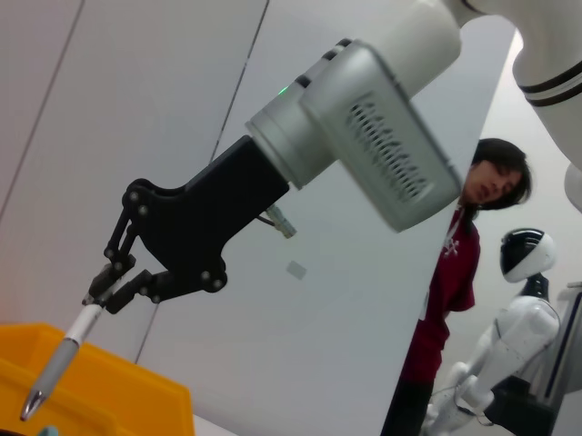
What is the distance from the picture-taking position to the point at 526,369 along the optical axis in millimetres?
1719

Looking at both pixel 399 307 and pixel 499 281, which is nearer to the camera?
pixel 399 307

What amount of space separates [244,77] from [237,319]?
1.239ft

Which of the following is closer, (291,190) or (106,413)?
(106,413)

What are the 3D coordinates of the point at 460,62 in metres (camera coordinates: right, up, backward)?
(0.264, 0.239, -0.841)

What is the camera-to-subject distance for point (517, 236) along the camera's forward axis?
1815mm

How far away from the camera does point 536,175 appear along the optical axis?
7.078ft

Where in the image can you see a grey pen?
[60, 361]

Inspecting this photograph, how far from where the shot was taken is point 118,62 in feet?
1.97

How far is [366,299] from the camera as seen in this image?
32.79 inches

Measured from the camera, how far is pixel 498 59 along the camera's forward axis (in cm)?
83.8

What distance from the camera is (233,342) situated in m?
0.85

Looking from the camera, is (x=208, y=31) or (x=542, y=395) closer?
(x=208, y=31)

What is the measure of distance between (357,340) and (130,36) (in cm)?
51.9

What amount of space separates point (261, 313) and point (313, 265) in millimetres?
108

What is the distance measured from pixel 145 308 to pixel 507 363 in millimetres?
1208

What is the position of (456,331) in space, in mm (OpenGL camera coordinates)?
(638, -418, -2080)

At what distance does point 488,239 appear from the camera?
2113mm
